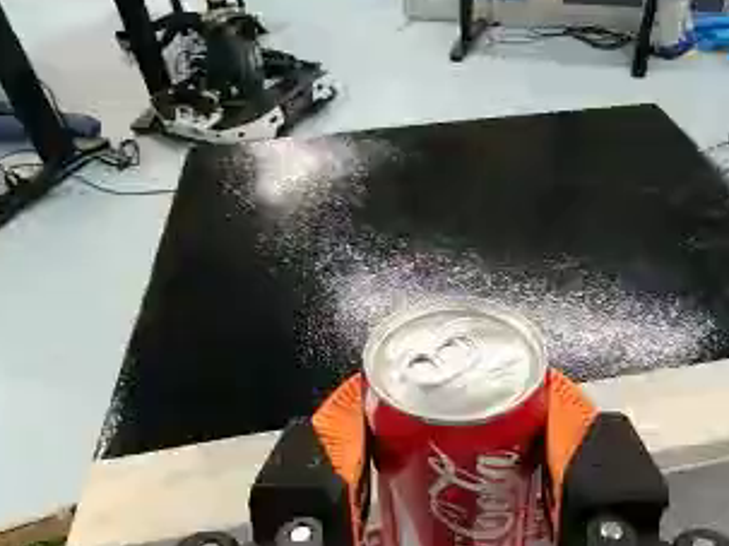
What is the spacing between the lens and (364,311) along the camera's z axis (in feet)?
1.214

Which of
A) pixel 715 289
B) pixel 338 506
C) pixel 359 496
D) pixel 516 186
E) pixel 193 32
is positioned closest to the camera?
pixel 338 506

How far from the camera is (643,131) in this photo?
52.1 cm

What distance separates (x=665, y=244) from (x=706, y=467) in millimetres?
171

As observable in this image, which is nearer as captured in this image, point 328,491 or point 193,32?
point 328,491

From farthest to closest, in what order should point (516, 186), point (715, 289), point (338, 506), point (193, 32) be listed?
point (193, 32) > point (516, 186) > point (715, 289) > point (338, 506)

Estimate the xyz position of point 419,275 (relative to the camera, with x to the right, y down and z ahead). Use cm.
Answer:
(3.9, 0.2, 39.0)

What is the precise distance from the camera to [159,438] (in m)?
0.313

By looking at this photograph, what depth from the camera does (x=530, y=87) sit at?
2534 mm

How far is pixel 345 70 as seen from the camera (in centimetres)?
282.3

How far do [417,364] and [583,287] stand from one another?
0.229m

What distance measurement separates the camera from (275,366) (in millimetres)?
343

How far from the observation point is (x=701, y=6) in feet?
9.022

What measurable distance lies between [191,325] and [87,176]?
2078 mm

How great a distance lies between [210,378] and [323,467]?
0.214m

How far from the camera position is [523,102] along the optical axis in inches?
95.57

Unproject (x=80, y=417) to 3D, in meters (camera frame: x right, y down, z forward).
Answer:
(-0.626, 0.326, 1.377)

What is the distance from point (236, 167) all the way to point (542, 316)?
0.305 m

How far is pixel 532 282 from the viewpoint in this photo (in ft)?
1.223

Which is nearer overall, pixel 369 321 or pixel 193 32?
pixel 369 321

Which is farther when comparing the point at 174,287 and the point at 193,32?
the point at 193,32

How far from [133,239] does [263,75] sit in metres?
0.890

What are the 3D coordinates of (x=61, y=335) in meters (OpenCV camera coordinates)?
(-0.768, 0.164, 1.597)
